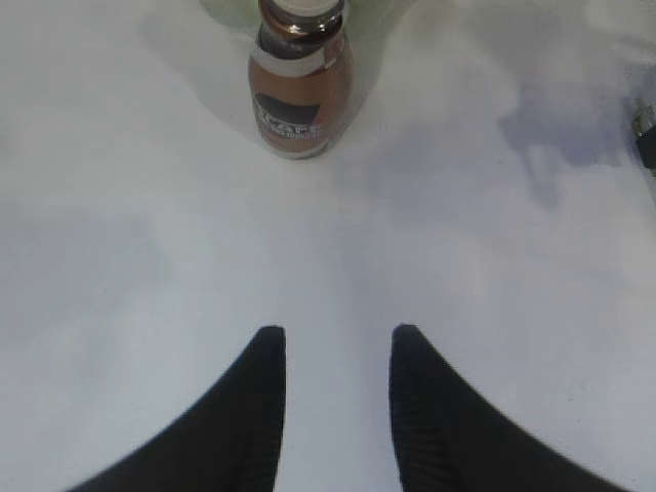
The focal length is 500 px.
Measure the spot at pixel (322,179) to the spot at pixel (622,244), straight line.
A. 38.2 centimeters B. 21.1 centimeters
B.
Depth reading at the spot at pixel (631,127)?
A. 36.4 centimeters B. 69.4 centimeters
A.
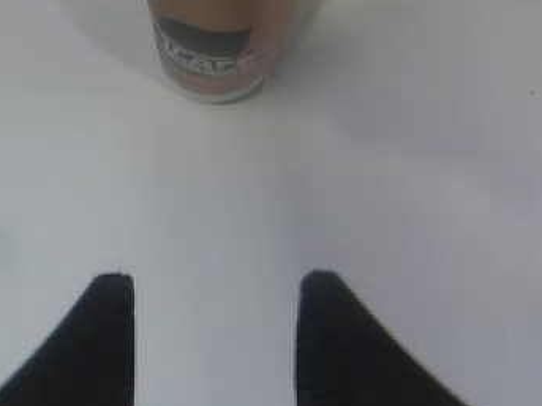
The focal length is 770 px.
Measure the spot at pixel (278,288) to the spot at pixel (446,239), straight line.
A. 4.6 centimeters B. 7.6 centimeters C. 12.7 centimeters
B.
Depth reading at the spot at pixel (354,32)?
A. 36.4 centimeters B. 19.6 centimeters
A.
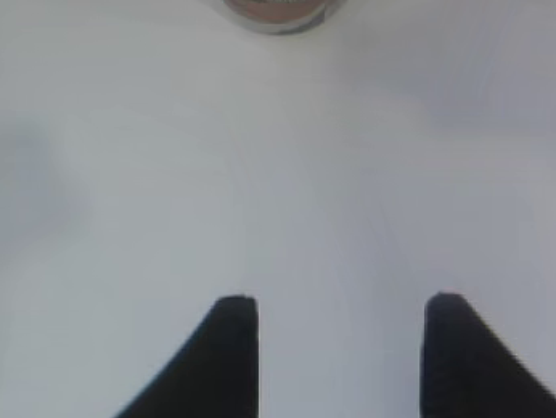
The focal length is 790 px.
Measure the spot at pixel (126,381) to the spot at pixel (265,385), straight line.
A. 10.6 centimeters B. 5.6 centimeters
B.
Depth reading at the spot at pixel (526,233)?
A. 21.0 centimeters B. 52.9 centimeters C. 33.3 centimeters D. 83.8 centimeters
C.
